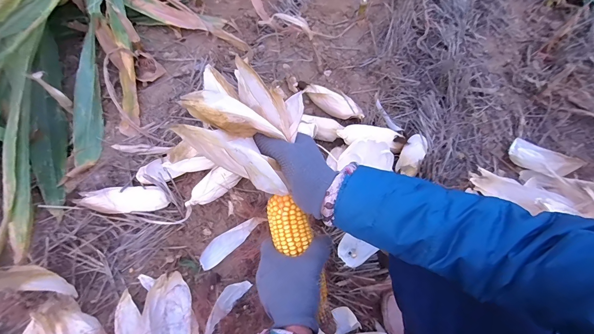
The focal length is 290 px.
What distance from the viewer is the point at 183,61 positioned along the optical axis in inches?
39.86

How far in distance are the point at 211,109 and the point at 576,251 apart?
336 mm

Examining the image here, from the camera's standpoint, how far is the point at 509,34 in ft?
3.78

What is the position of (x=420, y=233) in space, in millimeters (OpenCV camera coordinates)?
(121, 65, 280)

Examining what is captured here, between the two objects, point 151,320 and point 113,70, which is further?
point 113,70

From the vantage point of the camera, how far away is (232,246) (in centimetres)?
70.6

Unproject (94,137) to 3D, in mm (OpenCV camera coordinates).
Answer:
(-588, -84, 831)

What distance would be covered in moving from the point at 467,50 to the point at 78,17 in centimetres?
147.4

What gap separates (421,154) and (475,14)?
712 millimetres

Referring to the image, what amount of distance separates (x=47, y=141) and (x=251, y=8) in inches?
33.69

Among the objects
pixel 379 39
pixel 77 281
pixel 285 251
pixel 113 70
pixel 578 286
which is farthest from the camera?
pixel 379 39

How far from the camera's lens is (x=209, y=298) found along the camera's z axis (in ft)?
2.16

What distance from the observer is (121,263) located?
69.5cm

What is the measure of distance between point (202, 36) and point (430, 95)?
86.1 centimetres

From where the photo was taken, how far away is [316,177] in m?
0.32

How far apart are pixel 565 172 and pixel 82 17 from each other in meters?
1.73

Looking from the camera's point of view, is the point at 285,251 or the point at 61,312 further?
the point at 61,312

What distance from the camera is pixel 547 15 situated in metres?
1.27

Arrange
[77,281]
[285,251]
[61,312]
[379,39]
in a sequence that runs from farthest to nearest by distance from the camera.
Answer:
1. [379,39]
2. [77,281]
3. [61,312]
4. [285,251]

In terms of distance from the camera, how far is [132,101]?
2.973ft

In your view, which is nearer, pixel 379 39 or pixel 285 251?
pixel 285 251

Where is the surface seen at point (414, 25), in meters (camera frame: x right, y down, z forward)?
(0.486, -0.583, 1.183)

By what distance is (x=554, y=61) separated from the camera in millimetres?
1109
